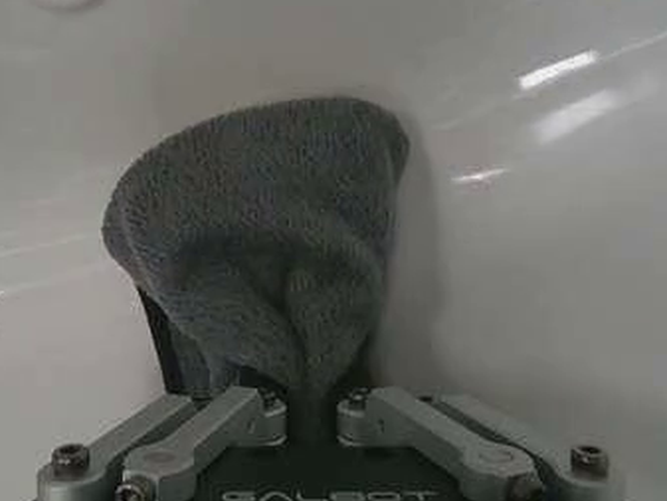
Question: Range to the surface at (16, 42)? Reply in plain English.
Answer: Looks like 0.201 m.

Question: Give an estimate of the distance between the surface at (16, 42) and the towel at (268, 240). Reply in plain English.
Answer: Approximately 0.094 m.

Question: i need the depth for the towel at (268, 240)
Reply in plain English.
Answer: The towel at (268, 240) sits about 0.176 m away.

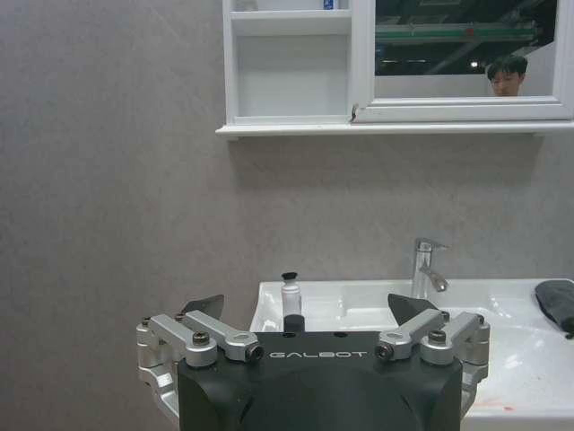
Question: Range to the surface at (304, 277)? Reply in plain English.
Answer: Looks like 0.909 m.

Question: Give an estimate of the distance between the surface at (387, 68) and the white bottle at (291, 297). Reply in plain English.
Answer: Approximately 0.530 m.

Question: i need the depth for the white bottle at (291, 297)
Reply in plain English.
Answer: The white bottle at (291, 297) sits about 0.691 m away.

